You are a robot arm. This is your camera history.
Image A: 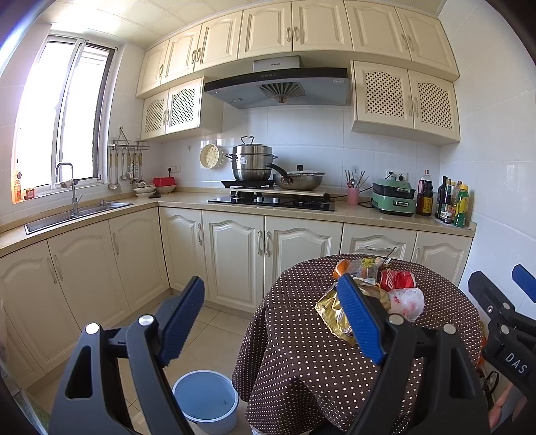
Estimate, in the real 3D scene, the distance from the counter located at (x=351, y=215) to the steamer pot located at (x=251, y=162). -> 69.7 cm
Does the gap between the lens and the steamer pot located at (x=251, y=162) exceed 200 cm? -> no
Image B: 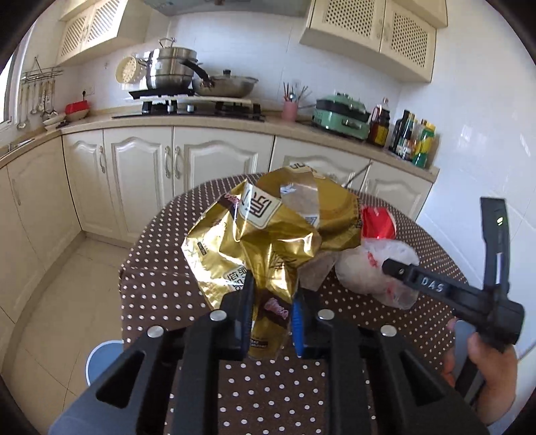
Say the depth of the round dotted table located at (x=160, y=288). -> 17.8 cm
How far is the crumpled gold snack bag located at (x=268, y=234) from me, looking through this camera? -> 10.6 cm
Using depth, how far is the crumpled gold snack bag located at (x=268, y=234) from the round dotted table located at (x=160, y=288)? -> 14.1 cm
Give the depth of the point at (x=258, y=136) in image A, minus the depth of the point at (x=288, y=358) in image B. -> 141.3 cm
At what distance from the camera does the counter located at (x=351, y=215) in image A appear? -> 97.6 cm
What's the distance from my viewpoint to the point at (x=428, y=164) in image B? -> 80.1 cm
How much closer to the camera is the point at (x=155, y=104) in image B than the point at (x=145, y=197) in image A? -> 69.0 cm
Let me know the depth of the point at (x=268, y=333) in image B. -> 10.4 cm
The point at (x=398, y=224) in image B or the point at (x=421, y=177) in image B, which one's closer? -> the point at (x=398, y=224) in image B
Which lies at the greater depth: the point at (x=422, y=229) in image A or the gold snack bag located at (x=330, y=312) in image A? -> the point at (x=422, y=229) in image A
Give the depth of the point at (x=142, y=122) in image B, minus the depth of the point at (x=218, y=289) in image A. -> -65.8 cm
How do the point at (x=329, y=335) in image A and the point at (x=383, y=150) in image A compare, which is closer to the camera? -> the point at (x=329, y=335) in image A
